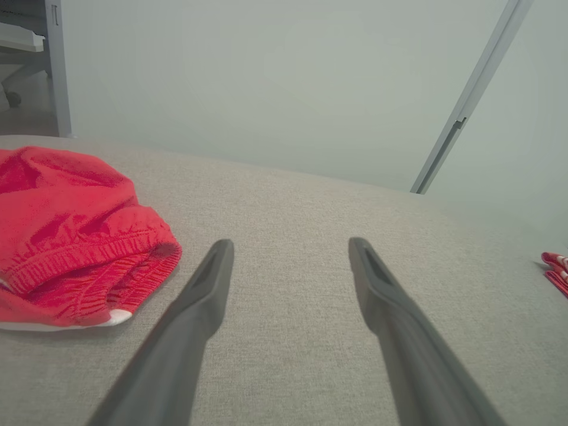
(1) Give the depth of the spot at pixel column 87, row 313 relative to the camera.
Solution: I'd say 16.6 cm.
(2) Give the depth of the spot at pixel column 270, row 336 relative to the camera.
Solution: I'd say 21.1 cm.
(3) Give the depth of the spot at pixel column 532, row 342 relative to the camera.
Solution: I'd say 27.3 cm.
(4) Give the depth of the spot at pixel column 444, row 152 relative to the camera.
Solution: I'd say 87.9 cm.
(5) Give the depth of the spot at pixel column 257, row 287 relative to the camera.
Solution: I'd say 24.5 cm.
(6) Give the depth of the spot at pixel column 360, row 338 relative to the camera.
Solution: I'd say 22.8 cm.
